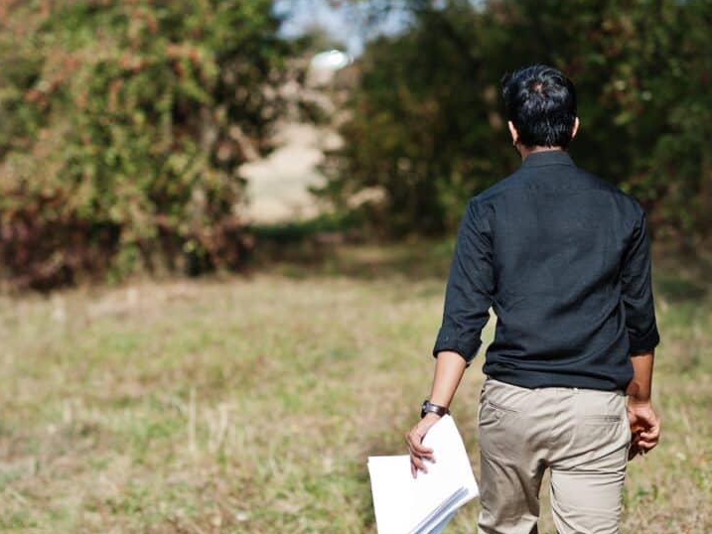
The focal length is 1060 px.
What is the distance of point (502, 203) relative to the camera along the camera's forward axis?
2.99 meters

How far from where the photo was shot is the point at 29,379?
8.29 meters

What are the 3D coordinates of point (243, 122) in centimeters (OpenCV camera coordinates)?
(-153, -197, 1444)

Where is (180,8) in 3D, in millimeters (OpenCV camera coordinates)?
(-2037, -2996, 12297)

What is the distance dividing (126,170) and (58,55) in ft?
5.46

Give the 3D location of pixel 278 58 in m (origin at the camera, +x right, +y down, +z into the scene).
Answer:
(-1.02, -2.74, 13.90)

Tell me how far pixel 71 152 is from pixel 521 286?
9919 mm

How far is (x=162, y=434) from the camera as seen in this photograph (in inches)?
263

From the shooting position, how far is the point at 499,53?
49.8 feet

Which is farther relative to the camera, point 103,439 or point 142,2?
point 142,2

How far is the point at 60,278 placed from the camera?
14.0 m

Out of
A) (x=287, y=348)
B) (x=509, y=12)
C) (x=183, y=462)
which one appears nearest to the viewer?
(x=183, y=462)

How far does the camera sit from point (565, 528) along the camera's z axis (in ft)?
9.81

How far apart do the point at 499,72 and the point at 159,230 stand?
5443 millimetres

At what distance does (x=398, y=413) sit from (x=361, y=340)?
238 centimetres

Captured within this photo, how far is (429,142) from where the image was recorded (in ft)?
60.4

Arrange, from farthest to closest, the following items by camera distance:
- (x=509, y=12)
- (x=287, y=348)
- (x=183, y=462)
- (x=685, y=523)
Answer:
(x=509, y=12)
(x=287, y=348)
(x=183, y=462)
(x=685, y=523)

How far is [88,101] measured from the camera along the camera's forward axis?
39.9 ft

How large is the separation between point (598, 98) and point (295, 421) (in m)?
7.89

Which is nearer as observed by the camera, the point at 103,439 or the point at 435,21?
the point at 103,439

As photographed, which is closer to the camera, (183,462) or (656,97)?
(183,462)

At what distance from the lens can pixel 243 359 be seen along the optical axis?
8.55 metres

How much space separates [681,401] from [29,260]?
9.60 meters
